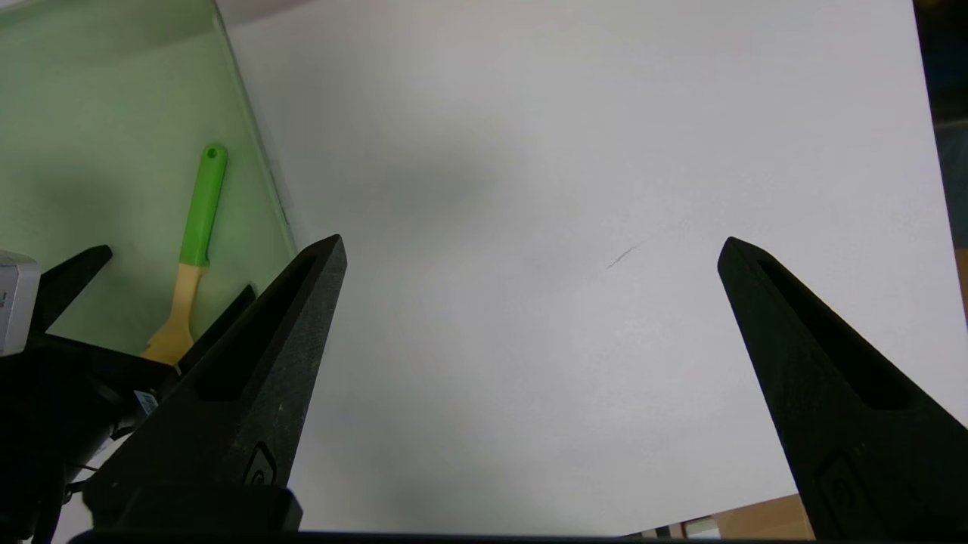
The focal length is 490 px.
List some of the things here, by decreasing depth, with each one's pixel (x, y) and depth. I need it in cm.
green pastry brush: [174, 338], 31.4 cm
green tray: [109, 109], 31.1 cm

